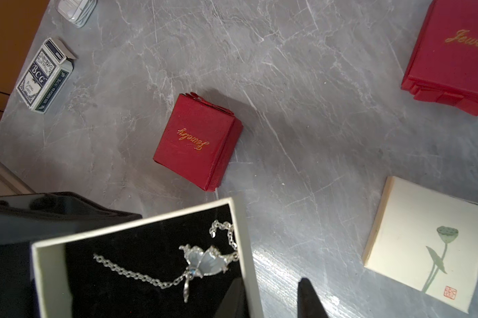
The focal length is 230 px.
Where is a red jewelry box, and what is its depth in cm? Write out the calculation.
Location: (202, 132)
Edge pixels: (184, 177), (213, 104)
Span in the image = sqrt((213 - 184)**2 + (177 - 104)**2) = 79 px
True span ~ 8.6 cm
Depth = focal length * true span / span in the image = 230 * 8.6 / 79 = 25.0 cm
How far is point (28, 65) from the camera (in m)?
0.417
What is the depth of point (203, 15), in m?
0.323
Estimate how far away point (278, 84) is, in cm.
28.3
